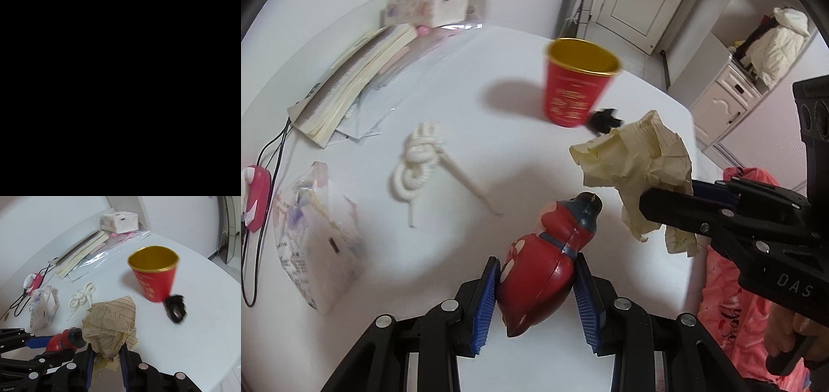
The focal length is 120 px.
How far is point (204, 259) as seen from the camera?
0.794ft

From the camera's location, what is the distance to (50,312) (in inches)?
10.44

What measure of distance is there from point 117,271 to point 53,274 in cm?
26.7

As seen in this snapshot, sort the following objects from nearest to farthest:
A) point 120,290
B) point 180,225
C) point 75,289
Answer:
point 120,290, point 75,289, point 180,225

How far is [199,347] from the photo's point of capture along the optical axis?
144 mm

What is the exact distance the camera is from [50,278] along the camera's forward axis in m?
0.41

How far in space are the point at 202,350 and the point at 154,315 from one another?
9.8 centimetres

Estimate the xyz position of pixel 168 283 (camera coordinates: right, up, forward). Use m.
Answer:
(0.072, 0.018, 0.176)

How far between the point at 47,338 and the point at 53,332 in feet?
0.35

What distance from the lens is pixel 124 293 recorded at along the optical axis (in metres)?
0.25

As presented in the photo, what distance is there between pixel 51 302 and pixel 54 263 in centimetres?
16.5

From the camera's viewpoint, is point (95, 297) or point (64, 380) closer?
point (64, 380)

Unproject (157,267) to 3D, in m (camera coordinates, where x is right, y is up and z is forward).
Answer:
(0.063, 0.046, 0.204)

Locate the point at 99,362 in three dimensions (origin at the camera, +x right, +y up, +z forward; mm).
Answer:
(-19, -63, 103)

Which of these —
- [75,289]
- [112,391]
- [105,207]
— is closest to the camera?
[112,391]

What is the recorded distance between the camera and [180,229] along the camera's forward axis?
0.71m

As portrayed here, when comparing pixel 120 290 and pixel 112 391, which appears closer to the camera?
pixel 112 391

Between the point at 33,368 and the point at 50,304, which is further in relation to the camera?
the point at 50,304

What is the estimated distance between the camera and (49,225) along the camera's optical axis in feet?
1.20

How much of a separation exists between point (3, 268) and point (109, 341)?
21.44 inches

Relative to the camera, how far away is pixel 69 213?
1.249ft

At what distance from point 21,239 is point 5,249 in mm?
79

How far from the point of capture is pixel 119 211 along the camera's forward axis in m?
0.42
